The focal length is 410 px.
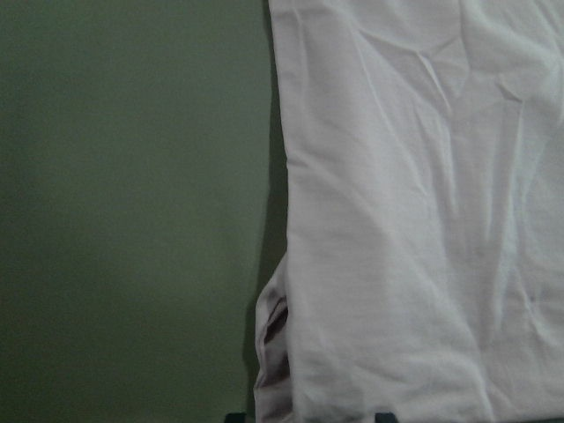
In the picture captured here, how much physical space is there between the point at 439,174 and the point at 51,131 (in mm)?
182

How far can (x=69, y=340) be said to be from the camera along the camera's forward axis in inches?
6.53

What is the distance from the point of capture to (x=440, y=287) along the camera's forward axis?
0.195 metres

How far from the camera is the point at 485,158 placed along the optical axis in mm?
212

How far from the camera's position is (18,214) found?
17.2 centimetres

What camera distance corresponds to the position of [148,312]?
17.3 centimetres

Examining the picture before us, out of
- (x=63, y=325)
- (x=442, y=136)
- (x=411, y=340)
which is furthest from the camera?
(x=442, y=136)

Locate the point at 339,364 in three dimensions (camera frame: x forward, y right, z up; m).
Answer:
(0.173, 0.024, -0.064)

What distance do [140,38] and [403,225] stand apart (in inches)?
6.05

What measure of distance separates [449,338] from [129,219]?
0.512 ft

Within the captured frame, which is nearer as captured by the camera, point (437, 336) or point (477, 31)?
point (437, 336)

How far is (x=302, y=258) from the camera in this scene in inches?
6.96

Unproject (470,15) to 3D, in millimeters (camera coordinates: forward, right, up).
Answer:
(228, 105, 111)

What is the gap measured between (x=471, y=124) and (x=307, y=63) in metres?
0.091

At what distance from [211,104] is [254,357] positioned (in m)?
0.117

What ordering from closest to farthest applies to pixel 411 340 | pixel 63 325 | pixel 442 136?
1. pixel 63 325
2. pixel 411 340
3. pixel 442 136

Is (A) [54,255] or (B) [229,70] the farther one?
(B) [229,70]

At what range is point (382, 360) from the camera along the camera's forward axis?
0.179 m

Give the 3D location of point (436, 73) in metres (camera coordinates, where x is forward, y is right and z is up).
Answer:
(0.217, 0.082, 0.074)

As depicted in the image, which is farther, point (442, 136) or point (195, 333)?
point (442, 136)

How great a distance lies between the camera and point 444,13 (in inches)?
8.86

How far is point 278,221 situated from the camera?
0.625 ft

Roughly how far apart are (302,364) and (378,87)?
0.139 metres
